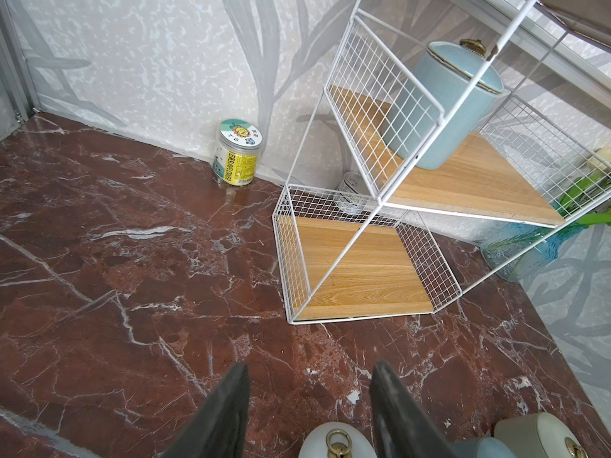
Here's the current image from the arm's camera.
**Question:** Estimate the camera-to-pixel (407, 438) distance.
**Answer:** 0.060 m

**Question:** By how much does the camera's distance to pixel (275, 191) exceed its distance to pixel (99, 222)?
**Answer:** 0.177 m

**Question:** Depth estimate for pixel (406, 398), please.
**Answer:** 0.073 m

